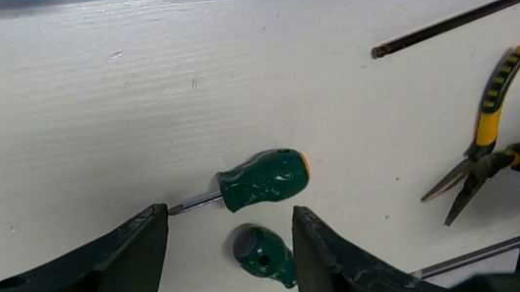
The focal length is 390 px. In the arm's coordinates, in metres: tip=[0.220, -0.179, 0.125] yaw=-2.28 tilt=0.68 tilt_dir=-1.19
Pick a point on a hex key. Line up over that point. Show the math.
Hex key: at (466, 15)
Spot straight below the gripper: (174, 148)
Offset right in the picture ≈ 0.224 m
Offset up in the picture ≈ 0.087 m
Picture right, in the arm's axes = (cos(yaw), sin(yaw)) = (cos(-2.28), sin(-2.28)) = (-0.651, -0.759)
Picture up, in the arm's axes = (-sin(yaw), cos(yaw)) = (0.759, -0.651)
Move = offset right * picture right + offset up * picture up = 0.224 * (-0.651, -0.759) + 0.087 * (0.759, -0.651) = (-0.080, -0.227) m
Target = tip + move = (0.220, -0.179) + (-0.080, -0.227) = (0.140, -0.406) m
Length of the move = sqrt((-0.080)^2 + (-0.227)^2) = 0.241 m
Lined up to begin with (within 0.02 m)? 0.241 >= 0.02, so no
